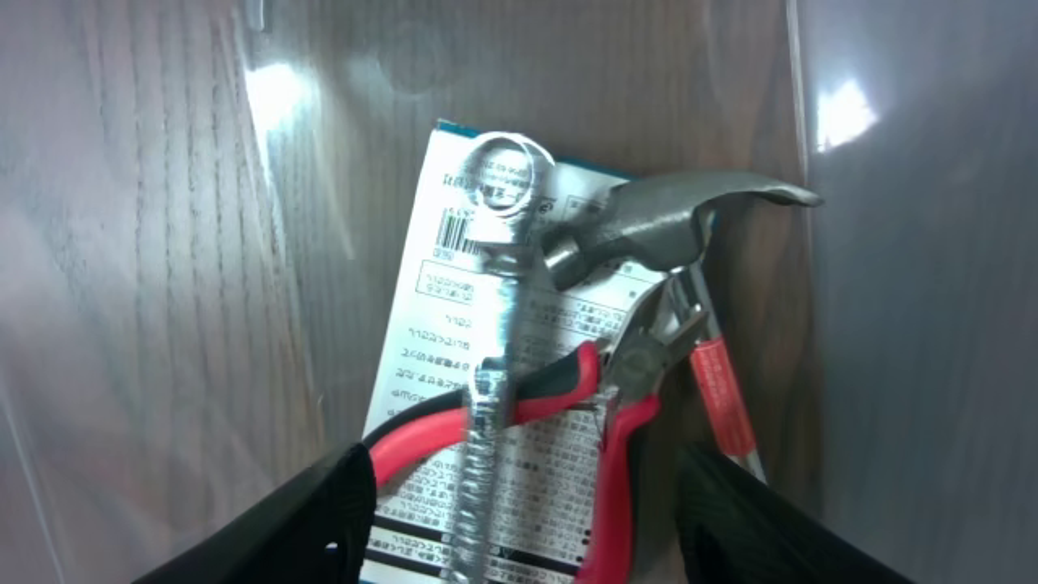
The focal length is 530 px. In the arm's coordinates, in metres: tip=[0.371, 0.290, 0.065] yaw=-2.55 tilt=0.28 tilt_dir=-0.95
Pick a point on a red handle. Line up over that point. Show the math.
Red handle: pixel (610, 550)
Going straight down, the gripper lands at: (515, 409)
Offset right in the image ≈ 0.026 m
Offset up in the image ≈ -0.040 m
Image right, in the arm's axes = (cos(yaw), sin(yaw)) = (cos(-2.55), sin(-2.55)) = (-0.830, -0.558)
Image up, in the arm's axes = (-sin(yaw), cos(yaw)) = (0.558, -0.830)
Move = offset right × image right + offset up × image up = 0.026 × (-0.830, -0.558) + (-0.040) × (0.558, -0.830) = (-0.044, 0.019) m
Goal = tip + move = (0.371, 0.290) + (-0.044, 0.019) = (0.327, 0.309) m
Distance to move = √((-0.044)² + 0.019²) = 0.048 m
Lined up before the move (within 0.02 m)? 0.048 ≥ 0.02, so no
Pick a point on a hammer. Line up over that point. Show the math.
Hammer: pixel (646, 227)
Going straight down, the gripper lands at: (515, 409)
Offset right in the image ≈ 0.032 m
Offset up in the image ≈ 0.045 m
Image right, in the arm's axes = (cos(yaw), sin(yaw)) = (cos(-2.55), sin(-2.55)) = (-0.830, -0.558)
Image up, in the arm's axes = (-sin(yaw), cos(yaw)) = (0.558, -0.830)
Move = offset right × image right + offset up × image up = 0.032 × (-0.830, -0.558) + 0.045 × (0.558, -0.830) = (-0.001, -0.055) m
Goal = tip + move = (0.371, 0.290) + (-0.001, -0.055) = (0.370, 0.235) m
Distance to move = √((-0.001)² + (-0.055)²) = 0.055 m
Lined up before the move (within 0.02 m)? 0.055 ≥ 0.02, so no
